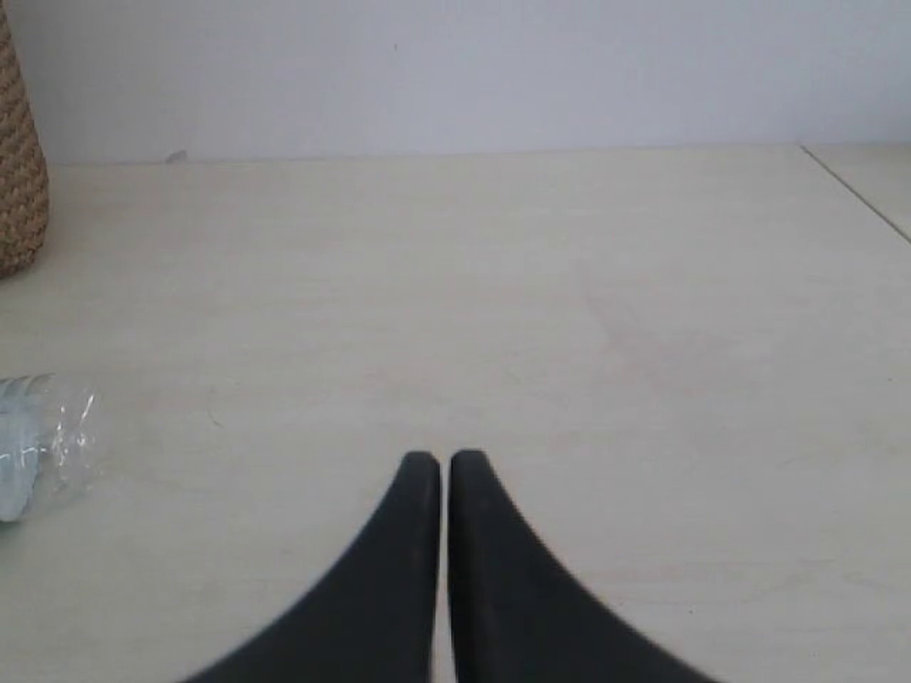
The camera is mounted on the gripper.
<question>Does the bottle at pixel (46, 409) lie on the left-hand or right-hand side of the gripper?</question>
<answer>That's left.</answer>
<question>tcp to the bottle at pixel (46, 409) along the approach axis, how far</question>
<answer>That'd be 24.3cm.</answer>
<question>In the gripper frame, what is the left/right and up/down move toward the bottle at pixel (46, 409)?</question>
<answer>It's 21.7cm left and 11.1cm down in the gripper's frame.</answer>
